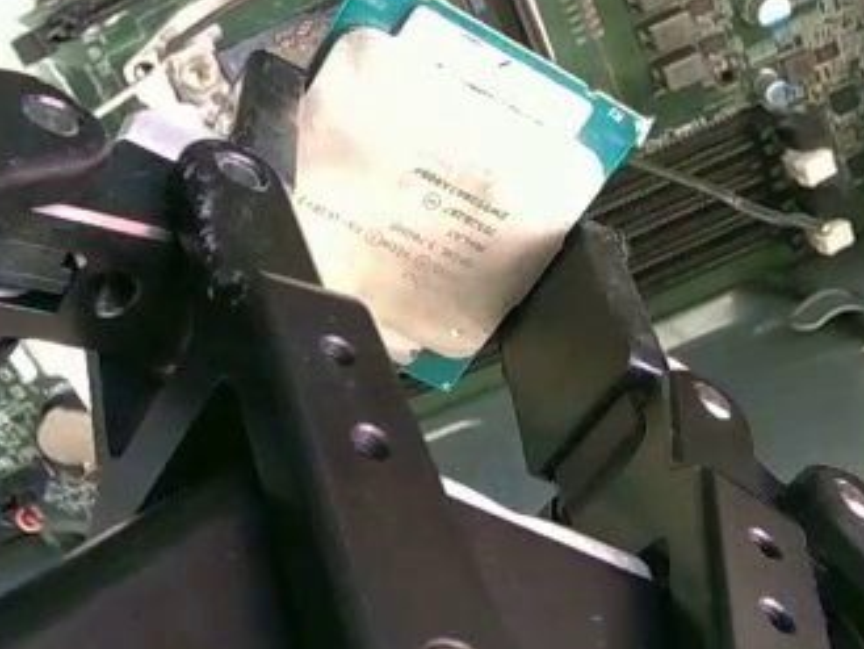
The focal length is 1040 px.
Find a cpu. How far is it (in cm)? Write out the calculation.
Position in the image: (460, 214)
Endpoints: (298, 111), (550, 259)
Apparent size = sqrt((550 - 298)^2 + (259 - 111)^2) = 292 px
True size ≈ 4.3 cm
Distance from the camera = focal length * true size / apparent size = 1040 * 4.3 / 292 = 15.3 cm
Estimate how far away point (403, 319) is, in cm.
15.7
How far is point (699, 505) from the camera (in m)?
0.100
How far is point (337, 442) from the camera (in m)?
0.079
